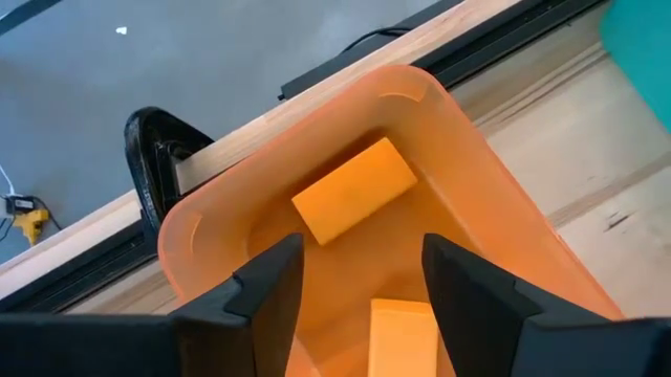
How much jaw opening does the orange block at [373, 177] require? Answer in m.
about 0.029 m
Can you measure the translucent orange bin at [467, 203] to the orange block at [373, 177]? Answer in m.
about 0.050 m
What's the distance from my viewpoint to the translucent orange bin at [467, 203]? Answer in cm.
about 17.4 cm
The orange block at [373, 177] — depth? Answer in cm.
about 17.6 cm
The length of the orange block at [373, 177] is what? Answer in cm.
about 6.0 cm
